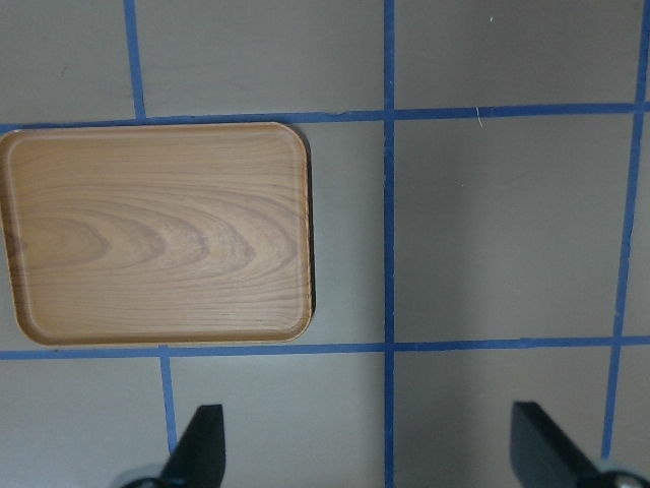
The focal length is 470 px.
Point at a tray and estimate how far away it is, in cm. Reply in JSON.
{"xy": [149, 234], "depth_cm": 48.1}
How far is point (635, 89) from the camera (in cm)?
45.0
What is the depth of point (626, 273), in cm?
48.5
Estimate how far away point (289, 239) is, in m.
0.480
